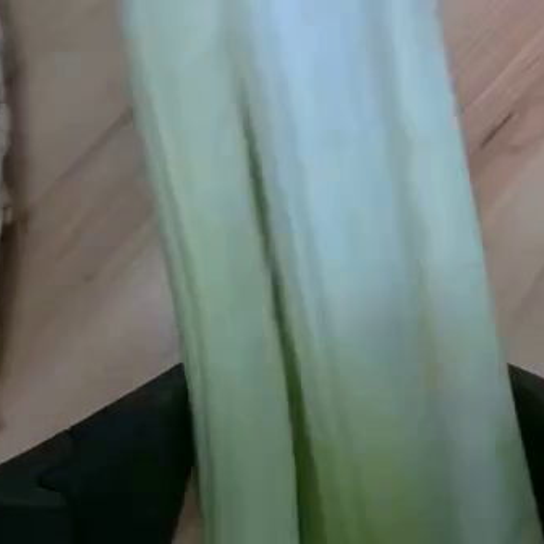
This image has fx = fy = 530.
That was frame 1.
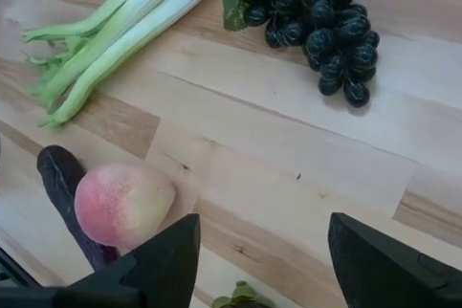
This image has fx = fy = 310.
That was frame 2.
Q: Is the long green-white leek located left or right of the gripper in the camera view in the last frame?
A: Left.
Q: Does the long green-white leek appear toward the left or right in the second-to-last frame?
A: Right.
